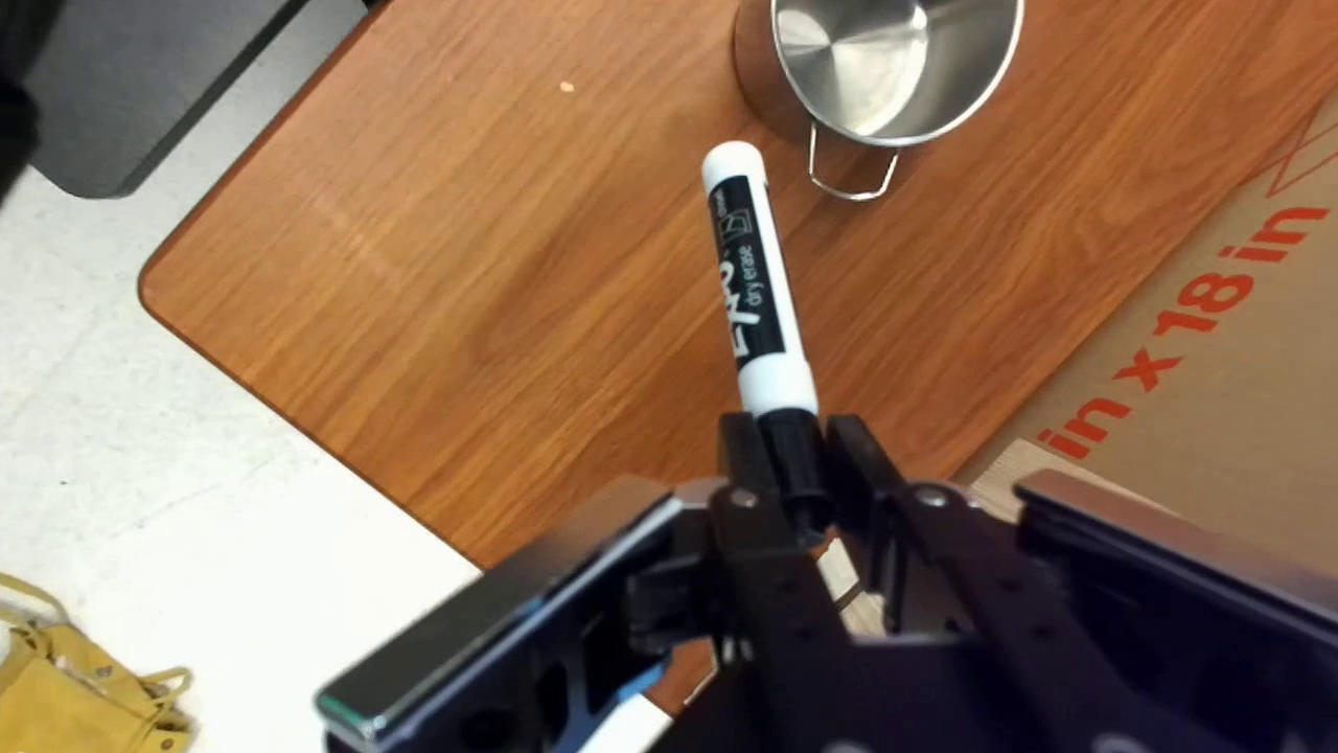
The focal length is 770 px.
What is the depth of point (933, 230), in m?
0.36
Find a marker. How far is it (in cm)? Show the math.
Position in the image: (768, 359)
Edge pixels: (723, 289), (785, 275)
Size in the image = sqrt((785 - 723)^2 + (289 - 275)^2) = 64 px
Physical size ≈ 1.6 cm
Distance = focal length * physical size / size in the image = 770 * 1.6 / 64 = 19.2 cm
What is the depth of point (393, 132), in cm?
31.4
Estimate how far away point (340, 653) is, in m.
1.13
